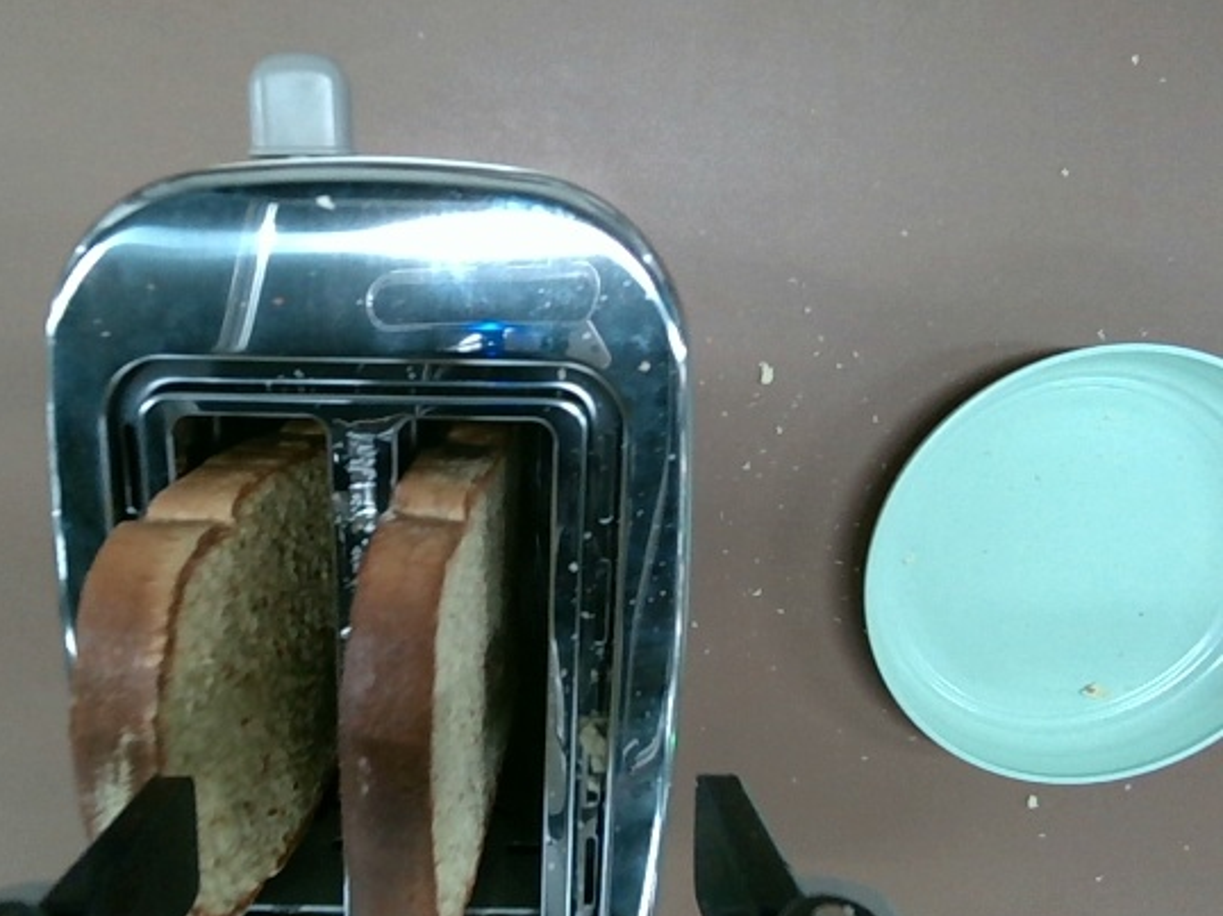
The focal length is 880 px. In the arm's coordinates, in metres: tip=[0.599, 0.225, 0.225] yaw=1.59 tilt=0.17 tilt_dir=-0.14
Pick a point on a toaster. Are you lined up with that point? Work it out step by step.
Toaster: at (383, 301)
Spot straight below the gripper: (451, 769)
Offset right in the image ≈ -0.015 m
Offset up in the image ≈ 0.088 m
Image right, in the arm's axes = (cos(yaw), sin(yaw)) = (cos(1.59), sin(1.59)) = (-0.019, 1.000)
Image up, in the arm's axes = (-sin(yaw), cos(yaw)) = (-1.000, -0.019)
Move = offset right * image right + offset up * image up = -0.015 * (-0.019, 1.000) + 0.088 * (-1.000, -0.019) = (-0.088, -0.017) m
New position = tip + move = (0.599, 0.225) + (-0.088, -0.017) = (0.511, 0.208) m
Length of the move = sqrt((-0.088)^2 + (-0.017)^2) = 0.090 m
Lined up (within 0.02 m)? 0.090 >= 0.02, so no
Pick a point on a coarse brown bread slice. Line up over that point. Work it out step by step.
Coarse brown bread slice: at (205, 619)
Spot straight below the gripper: (451, 769)
Offset right in the image ≈ -0.052 m
Offset up in the image ≈ 0.026 m
Image right, in the arm's axes = (cos(yaw), sin(yaw)) = (cos(1.59), sin(1.59)) = (-0.019, 1.000)
Image up, in the arm's axes = (-sin(yaw), cos(yaw)) = (-1.000, -0.019)
Move = offset right * image right + offset up * image up = -0.052 * (-0.019, 1.000) + 0.026 * (-1.000, -0.019) = (-0.025, -0.052) m
New position = tip + move = (0.599, 0.225) + (-0.025, -0.052) = (0.574, 0.173) m
Length of the move = sqrt((-0.025)^2 + (-0.052)^2) = 0.058 m
Lined up before moving (within 0.02 m)? 0.058 >= 0.02, so no
